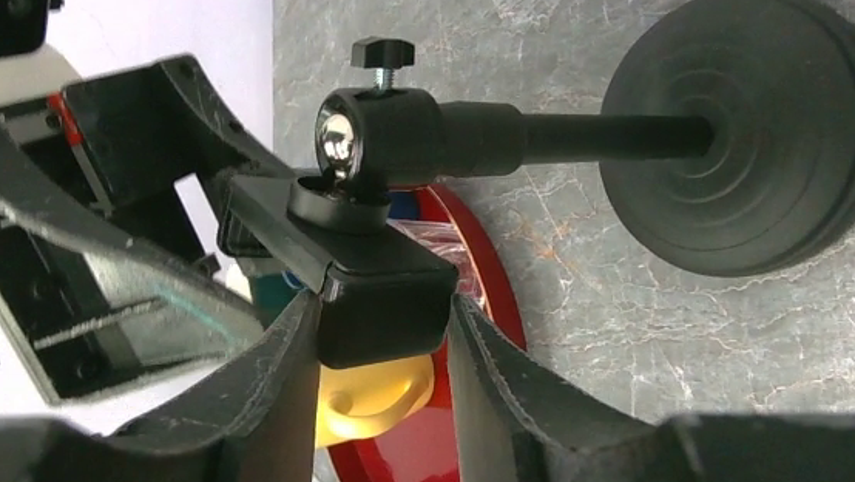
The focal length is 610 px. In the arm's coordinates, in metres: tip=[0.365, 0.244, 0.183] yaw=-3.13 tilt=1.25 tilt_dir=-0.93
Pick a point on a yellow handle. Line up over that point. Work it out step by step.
Yellow handle: pixel (344, 425)
Spot straight below the gripper: (756, 277)
Gap right in the image ≈ -0.192 m
Gap up in the image ≈ -0.096 m
Image right, in the arm's axes = (cos(yaw), sin(yaw)) = (cos(-3.13), sin(-3.13)) = (-1.000, -0.012)
Image up, in the arm's axes = (-sin(yaw), cos(yaw)) = (0.012, -1.000)
Move = gap right · image right + gap up · image up = -0.192 · (-1.000, -0.012) + (-0.096) · (0.012, -1.000) = (0.191, 0.098) m
Target = tip + move = (0.365, 0.244) + (0.191, 0.098) = (0.556, 0.342) m
Length of the move = √(0.191² + 0.098²) = 0.215 m
Lined up already (within 0.02 m)? 0.215 ≥ 0.02, so no
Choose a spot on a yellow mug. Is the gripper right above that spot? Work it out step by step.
Yellow mug: pixel (364, 399)
Spot straight below the gripper: (756, 277)
Gap right in the image ≈ -0.217 m
Gap up in the image ≈ -0.089 m
Image right, in the arm's axes = (cos(yaw), sin(yaw)) = (cos(-3.13), sin(-3.13)) = (-1.000, -0.012)
Image up, in the arm's axes = (-sin(yaw), cos(yaw)) = (0.012, -1.000)
Move = gap right · image right + gap up · image up = -0.217 · (-1.000, -0.012) + (-0.089) · (0.012, -1.000) = (0.216, 0.092) m
Target = tip + move = (0.365, 0.244) + (0.216, 0.092) = (0.581, 0.336) m
Length of the move = √(0.216² + 0.092²) = 0.235 m
Lined up (within 0.02 m)? 0.235 ≥ 0.02, so no
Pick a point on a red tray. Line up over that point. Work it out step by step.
Red tray: pixel (400, 476)
Spot straight below the gripper: (756, 277)
Gap right in the image ≈ -0.297 m
Gap up in the image ≈ -0.183 m
Image right, in the arm's axes = (cos(yaw), sin(yaw)) = (cos(-3.13), sin(-3.13)) = (-1.000, -0.012)
Image up, in the arm's axes = (-sin(yaw), cos(yaw)) = (0.012, -1.000)
Move = gap right · image right + gap up · image up = -0.297 · (-1.000, -0.012) + (-0.183) · (0.012, -1.000) = (0.295, 0.187) m
Target = tip + move = (0.365, 0.244) + (0.295, 0.187) = (0.660, 0.431) m
Length of the move = √(0.295² + 0.187²) = 0.349 m
Lined up already (within 0.02 m)? 0.349 ≥ 0.02, so no
